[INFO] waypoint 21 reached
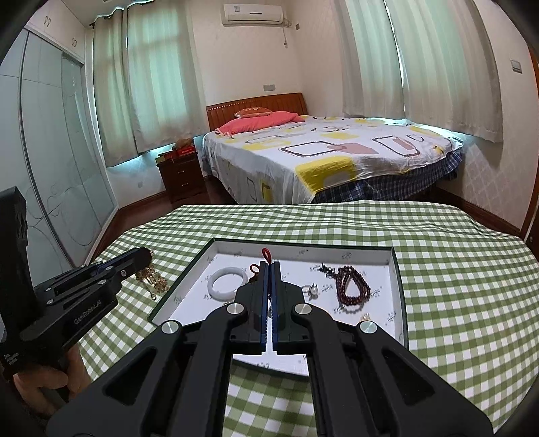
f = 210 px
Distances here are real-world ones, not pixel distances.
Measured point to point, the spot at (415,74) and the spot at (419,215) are 145.1 cm apart.
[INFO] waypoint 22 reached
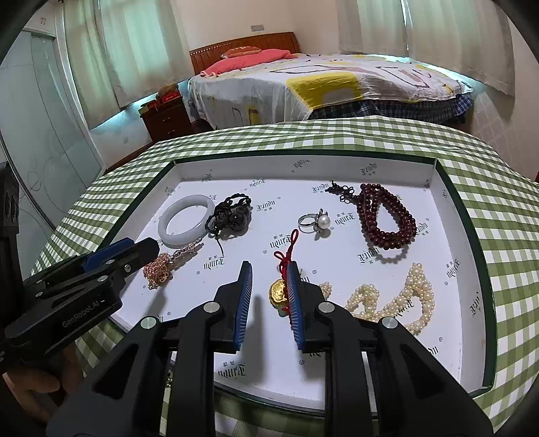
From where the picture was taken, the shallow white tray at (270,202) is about 20.8 cm away.
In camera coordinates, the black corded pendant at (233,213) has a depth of 18.4 cm.
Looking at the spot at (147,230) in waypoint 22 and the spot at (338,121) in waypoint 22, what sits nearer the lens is the spot at (147,230) in waypoint 22.
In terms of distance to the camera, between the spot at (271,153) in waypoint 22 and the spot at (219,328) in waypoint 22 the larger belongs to the spot at (271,153) in waypoint 22.
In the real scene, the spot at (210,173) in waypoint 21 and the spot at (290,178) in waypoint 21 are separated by 204.6 cm, point to point.
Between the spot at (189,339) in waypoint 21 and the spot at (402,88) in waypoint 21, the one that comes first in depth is the spot at (189,339) in waypoint 21.
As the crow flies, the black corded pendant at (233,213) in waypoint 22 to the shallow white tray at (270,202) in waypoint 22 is 4.2 cm.
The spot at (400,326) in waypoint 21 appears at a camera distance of 18.3 cm.
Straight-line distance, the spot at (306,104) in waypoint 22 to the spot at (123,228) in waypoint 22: 43.5 cm.
